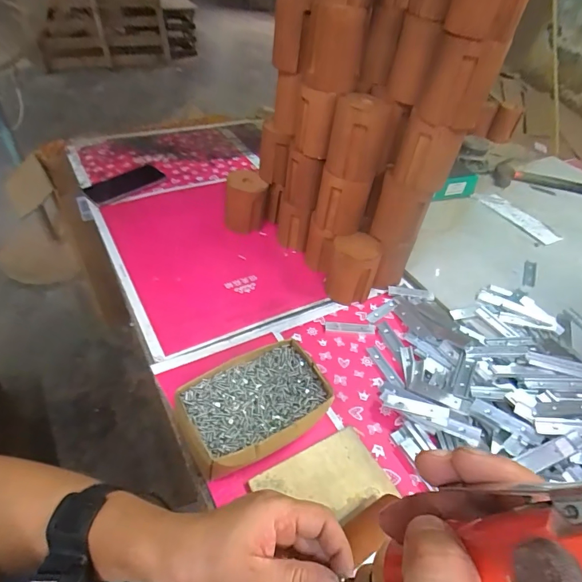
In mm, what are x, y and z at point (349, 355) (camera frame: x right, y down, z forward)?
(88, 97, 588)

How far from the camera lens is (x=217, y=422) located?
0.443 m

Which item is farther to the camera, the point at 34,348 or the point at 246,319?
the point at 34,348

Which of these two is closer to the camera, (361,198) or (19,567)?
(19,567)

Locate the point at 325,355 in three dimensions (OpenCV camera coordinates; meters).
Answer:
(0.052, 0.096, 0.584)

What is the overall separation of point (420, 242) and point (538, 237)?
251 millimetres

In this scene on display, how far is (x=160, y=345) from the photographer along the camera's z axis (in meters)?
0.560

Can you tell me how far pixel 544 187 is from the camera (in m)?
0.946

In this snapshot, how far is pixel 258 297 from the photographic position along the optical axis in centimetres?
65.1

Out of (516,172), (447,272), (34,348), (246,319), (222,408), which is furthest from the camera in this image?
(34,348)

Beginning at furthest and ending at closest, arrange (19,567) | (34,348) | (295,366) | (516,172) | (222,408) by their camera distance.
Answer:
(34,348) > (516,172) > (295,366) > (222,408) > (19,567)

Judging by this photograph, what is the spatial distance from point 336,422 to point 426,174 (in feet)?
1.177

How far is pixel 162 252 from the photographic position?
0.707 meters

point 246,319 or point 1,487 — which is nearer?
point 1,487

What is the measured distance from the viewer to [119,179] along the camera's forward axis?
2.722ft

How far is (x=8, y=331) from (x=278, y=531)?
4.552 feet

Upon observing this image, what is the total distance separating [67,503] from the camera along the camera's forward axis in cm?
31.2

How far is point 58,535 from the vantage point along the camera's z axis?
0.987 feet

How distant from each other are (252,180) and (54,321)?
41.10 inches

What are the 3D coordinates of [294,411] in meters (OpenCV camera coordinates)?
(0.004, 0.144, 0.468)

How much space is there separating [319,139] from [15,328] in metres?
1.271

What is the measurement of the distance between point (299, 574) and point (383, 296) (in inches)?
18.53

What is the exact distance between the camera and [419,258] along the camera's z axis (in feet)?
2.428
